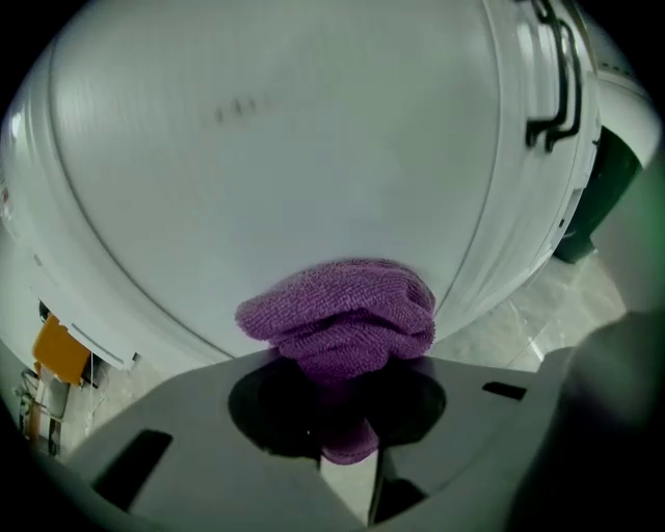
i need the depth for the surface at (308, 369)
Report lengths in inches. ~3.0 inches.
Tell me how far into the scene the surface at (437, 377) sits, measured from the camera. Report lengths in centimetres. ~5.3 centimetres.
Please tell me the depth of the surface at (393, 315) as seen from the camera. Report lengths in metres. ~0.074 metres.
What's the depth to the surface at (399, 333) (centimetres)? ~7.7 centimetres.
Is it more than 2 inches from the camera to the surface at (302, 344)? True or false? True.
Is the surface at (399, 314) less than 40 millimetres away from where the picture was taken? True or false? False.
